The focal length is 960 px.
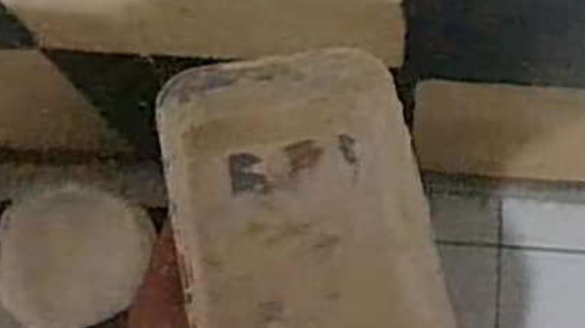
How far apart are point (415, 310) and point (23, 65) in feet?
2.44

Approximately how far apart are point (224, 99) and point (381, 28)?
42.4 cm

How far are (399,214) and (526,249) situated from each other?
0.98 metres

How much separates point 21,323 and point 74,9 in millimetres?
345

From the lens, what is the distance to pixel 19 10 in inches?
37.84

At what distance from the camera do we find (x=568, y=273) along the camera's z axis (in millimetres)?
1408

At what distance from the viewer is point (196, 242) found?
0.47 metres

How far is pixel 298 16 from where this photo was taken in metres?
0.91

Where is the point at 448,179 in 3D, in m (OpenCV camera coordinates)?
(0.241, 0.024, 1.470)

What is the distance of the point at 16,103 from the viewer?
47.23 inches

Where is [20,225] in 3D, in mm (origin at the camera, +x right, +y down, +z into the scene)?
(-281, 63, 1056)

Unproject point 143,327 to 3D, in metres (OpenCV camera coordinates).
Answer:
(-0.069, 0.077, 0.474)

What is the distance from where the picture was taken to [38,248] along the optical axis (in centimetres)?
106.4

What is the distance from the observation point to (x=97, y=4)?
94.1cm

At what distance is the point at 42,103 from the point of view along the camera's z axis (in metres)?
1.16

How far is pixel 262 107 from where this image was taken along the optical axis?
51.0 cm
